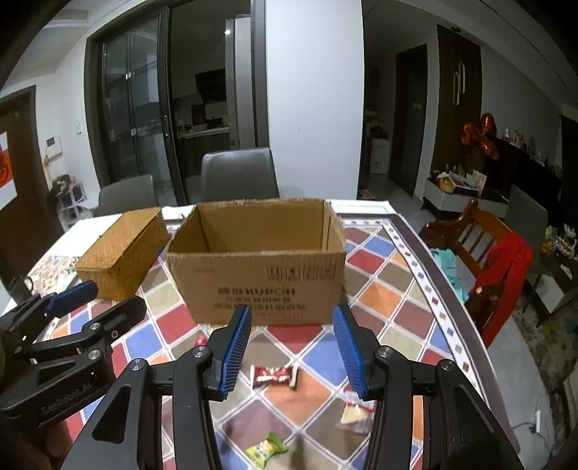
Q: The open cardboard box at (256, 274) — depth? Roughly is fine.
A: Approximately 0.3 m
Q: Where along the depth axis is the closed wicker basket at (123, 249), counting from the camera? Roughly is fine.
A: Approximately 0.4 m
Q: Where along the depth axis is the spot at (407, 103), counting from the camera? Roughly is fine.
A: Approximately 2.4 m
